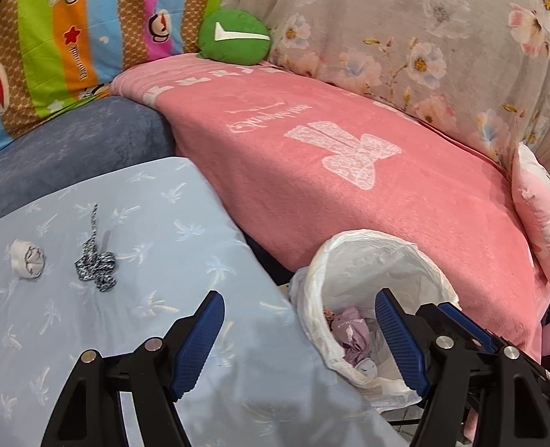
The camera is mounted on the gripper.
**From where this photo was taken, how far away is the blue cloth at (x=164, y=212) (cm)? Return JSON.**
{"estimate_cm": 36.1}

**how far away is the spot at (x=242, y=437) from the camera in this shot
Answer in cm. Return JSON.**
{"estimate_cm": 17.3}

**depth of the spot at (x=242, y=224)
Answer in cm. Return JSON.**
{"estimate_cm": 59.1}

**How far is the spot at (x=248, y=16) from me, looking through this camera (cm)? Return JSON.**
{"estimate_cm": 89.5}

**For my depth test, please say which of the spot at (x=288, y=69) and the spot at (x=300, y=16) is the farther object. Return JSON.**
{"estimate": "spot at (x=288, y=69)"}

